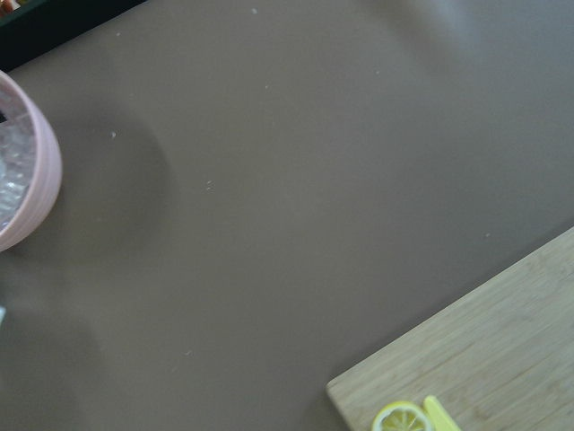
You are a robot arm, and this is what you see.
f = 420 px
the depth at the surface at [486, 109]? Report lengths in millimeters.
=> 455 millimeters
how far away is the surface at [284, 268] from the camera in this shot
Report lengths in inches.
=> 17.3 inches
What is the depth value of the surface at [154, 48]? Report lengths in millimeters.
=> 482 millimeters
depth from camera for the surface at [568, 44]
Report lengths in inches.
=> 18.2 inches
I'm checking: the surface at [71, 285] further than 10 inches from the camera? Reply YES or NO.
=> YES
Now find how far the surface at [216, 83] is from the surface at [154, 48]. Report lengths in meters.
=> 0.086 meters
